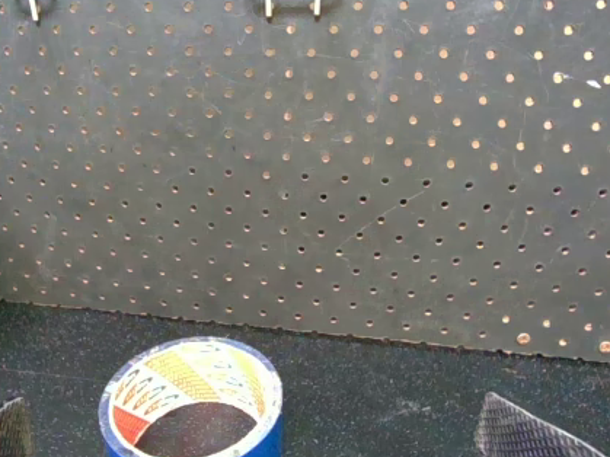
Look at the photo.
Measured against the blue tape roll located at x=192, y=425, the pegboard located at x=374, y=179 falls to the right in the image.
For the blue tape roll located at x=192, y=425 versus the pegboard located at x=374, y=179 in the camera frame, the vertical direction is down.
